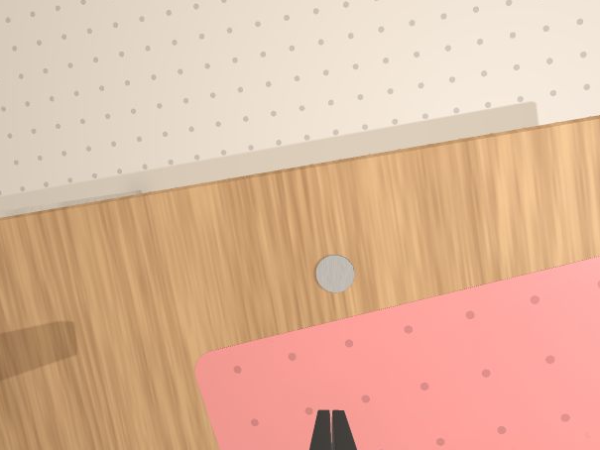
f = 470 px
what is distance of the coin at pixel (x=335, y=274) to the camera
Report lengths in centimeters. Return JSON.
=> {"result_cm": 29.1}
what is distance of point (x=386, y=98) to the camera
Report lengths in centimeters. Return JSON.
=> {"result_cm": 91.3}
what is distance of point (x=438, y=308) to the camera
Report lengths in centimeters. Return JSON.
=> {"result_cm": 28.6}
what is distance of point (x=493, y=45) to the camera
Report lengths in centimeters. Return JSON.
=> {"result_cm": 86.8}
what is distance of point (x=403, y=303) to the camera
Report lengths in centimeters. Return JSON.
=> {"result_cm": 28.9}
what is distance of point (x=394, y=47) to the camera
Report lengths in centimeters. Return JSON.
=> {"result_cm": 89.7}
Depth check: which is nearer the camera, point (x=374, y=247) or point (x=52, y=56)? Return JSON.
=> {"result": "point (x=374, y=247)"}
